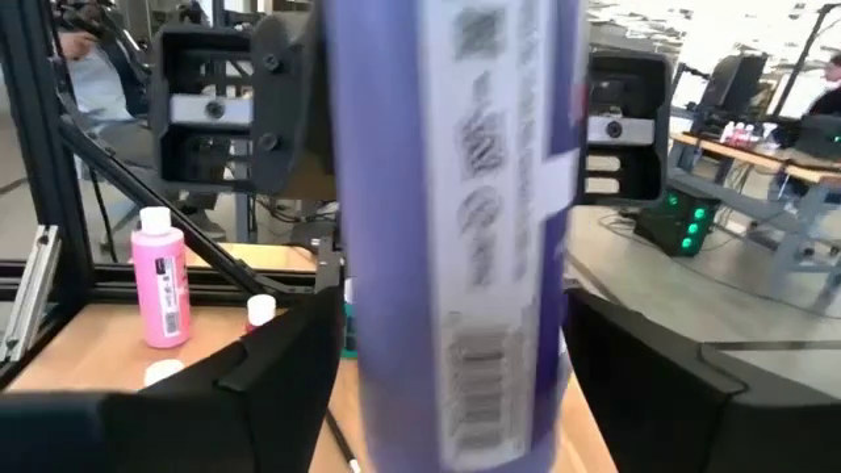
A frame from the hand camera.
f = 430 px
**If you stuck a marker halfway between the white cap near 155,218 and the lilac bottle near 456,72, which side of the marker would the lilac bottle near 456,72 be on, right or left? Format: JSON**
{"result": "right"}

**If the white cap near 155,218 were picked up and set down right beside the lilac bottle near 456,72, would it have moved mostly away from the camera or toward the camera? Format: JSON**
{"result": "toward the camera"}

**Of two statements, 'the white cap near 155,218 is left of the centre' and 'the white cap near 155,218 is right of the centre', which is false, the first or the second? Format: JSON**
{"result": "the second"}

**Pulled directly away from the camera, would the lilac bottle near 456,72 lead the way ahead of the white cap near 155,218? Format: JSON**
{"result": "no"}

